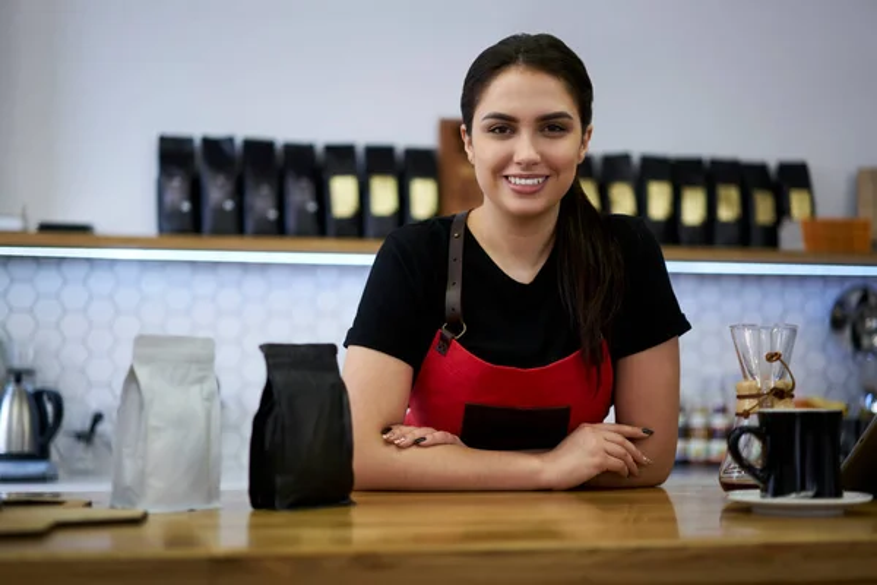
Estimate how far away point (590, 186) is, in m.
3.316
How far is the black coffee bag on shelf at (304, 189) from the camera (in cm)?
313.9
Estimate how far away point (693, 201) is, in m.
3.383
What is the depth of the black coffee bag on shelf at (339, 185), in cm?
315.2
